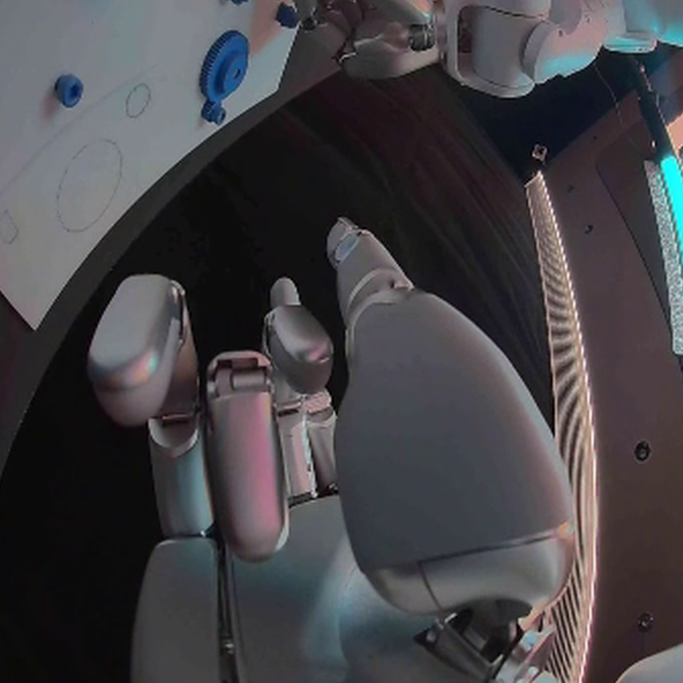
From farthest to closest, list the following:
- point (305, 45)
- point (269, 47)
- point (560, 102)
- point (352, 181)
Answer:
point (560, 102), point (352, 181), point (305, 45), point (269, 47)

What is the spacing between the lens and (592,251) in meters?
1.257

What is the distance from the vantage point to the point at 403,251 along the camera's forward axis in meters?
0.849

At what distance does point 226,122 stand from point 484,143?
101.44 inches

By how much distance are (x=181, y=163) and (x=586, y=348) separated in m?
1.700

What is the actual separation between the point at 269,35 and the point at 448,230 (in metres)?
0.999

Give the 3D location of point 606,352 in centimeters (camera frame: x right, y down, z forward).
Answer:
(131.8, 5.4, 96.5)

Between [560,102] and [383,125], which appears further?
[560,102]

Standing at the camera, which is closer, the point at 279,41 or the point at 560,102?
the point at 279,41

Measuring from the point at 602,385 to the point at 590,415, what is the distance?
0.461 ft

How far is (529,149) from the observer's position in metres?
2.031

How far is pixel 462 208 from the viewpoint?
4.038 feet

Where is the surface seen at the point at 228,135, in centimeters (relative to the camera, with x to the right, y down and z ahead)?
(-16.0, -22.6, 32.1)

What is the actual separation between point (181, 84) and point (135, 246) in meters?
0.158

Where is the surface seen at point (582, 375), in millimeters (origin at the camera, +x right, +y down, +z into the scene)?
(1214, 145, 1048)

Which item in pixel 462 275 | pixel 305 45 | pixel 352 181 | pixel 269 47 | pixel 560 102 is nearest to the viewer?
pixel 269 47

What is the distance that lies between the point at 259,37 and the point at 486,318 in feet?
3.492

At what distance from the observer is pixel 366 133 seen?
100.1 cm

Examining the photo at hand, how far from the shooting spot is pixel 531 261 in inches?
62.38

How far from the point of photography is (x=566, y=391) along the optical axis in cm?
109.6

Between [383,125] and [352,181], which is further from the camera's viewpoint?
[383,125]

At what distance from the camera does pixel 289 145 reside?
730 millimetres

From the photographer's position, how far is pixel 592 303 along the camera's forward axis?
1139mm
